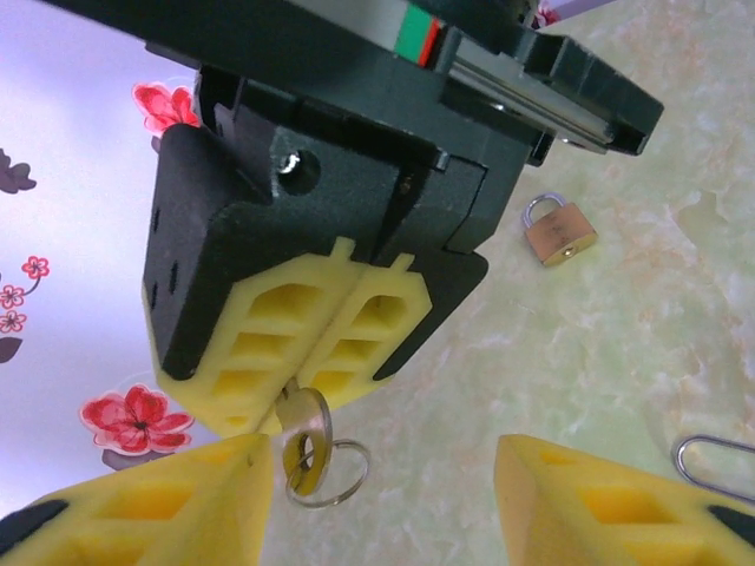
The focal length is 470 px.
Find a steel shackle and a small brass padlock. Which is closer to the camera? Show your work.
Steel shackle: at (713, 454), depth ≈ 26.7 cm
Small brass padlock: at (558, 230), depth ≈ 38.5 cm
Compare the depths: 26.7 < 38.5
Closer to the camera: steel shackle
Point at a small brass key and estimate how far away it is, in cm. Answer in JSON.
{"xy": [306, 432], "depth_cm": 9.1}
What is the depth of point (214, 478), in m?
0.07
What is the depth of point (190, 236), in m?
0.07
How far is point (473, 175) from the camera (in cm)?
7.2
